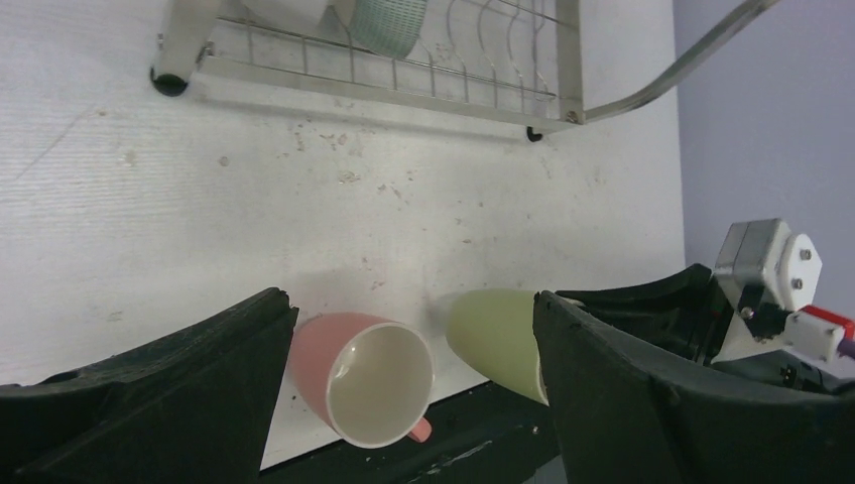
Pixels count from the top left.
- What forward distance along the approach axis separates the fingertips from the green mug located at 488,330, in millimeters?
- ~86 mm
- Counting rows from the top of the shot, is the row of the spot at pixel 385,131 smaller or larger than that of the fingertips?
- smaller
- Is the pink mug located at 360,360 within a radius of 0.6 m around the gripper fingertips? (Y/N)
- Y
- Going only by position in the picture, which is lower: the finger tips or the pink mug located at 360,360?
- the pink mug located at 360,360
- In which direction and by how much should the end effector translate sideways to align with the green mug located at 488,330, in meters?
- right 0.054 m
